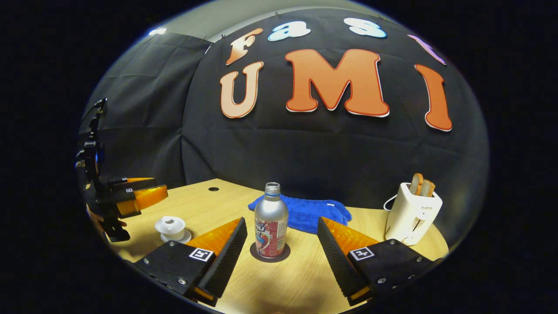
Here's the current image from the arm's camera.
How much farther the spot at 183,175 is than the spot at 331,80 from the camera: 19 inches.
The camera's distance to the spot at 211,87 comes out to 27 inches.
From where the picture was taken, the spot at 201,109 is about 29 inches away.
